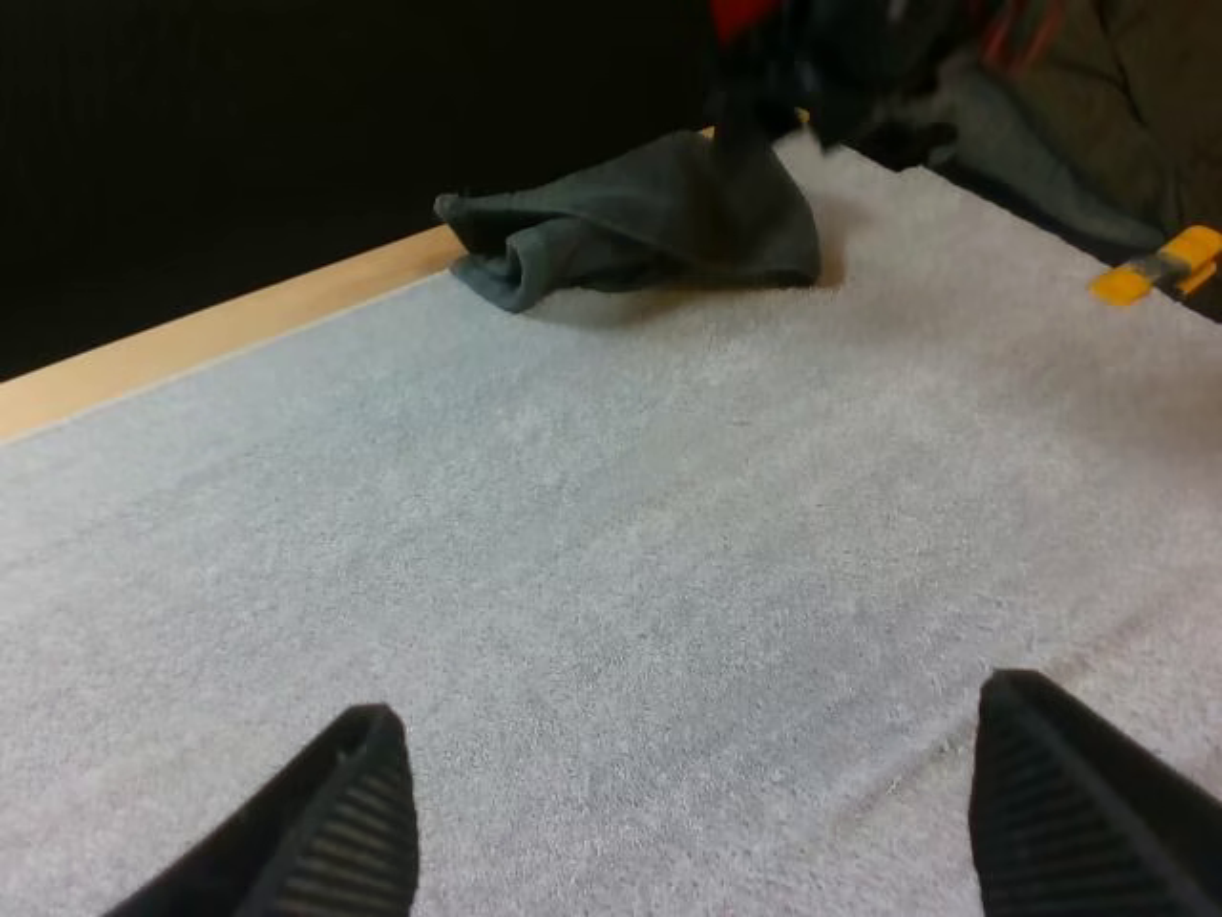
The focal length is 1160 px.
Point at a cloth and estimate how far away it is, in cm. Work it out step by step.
Pixel: (694, 211)
Opposite edges: (459, 235), (805, 203)
Size in the image = √((805 − 459)² + (235 − 203)²) = 347 px
Physical size ≈ 22.4 cm
Depth = focal length × physical size / size in the image = 1160 × 22.4 / 347 = 74.9 cm
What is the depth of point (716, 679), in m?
0.509
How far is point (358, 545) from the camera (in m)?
0.562
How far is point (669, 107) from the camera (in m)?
0.913
